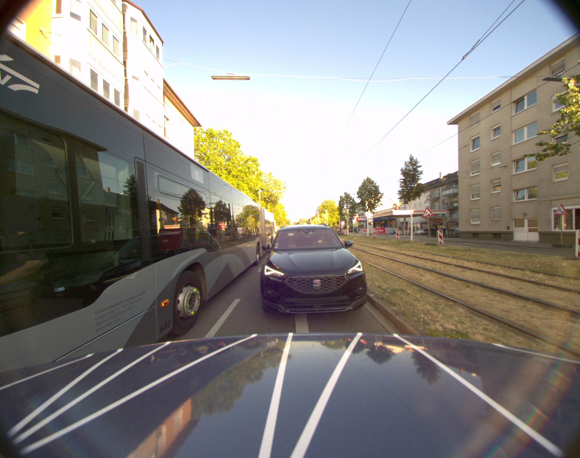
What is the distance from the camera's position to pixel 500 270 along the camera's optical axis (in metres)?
7.44

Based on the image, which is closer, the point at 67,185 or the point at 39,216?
the point at 39,216

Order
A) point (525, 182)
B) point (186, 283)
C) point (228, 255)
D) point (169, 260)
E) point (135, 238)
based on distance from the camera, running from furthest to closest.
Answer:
point (525, 182) > point (228, 255) > point (186, 283) > point (169, 260) > point (135, 238)

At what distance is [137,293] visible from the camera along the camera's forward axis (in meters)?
2.11

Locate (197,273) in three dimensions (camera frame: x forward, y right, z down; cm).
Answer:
(349, -160, 72)

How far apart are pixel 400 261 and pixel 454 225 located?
1833 inches

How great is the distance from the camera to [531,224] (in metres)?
17.6

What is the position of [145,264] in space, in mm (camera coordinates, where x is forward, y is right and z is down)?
(2328, -1662, 379)

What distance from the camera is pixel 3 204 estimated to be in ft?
3.81

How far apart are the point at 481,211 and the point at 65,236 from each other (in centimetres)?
3018

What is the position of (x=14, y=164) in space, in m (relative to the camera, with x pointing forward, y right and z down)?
(1.19, -1.61, -0.39)

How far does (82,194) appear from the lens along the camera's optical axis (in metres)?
1.68

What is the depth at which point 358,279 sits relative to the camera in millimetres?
3299

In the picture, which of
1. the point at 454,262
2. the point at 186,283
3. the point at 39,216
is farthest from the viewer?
the point at 454,262

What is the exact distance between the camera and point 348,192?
1463 inches

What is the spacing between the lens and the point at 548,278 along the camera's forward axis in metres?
6.07

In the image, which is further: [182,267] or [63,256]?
[182,267]

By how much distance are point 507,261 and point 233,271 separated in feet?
37.5

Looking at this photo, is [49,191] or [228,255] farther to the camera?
[228,255]

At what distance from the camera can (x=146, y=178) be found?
2.39 m

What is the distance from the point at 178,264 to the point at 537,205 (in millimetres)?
26335

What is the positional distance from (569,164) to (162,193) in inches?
1010

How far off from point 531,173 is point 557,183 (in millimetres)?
2155
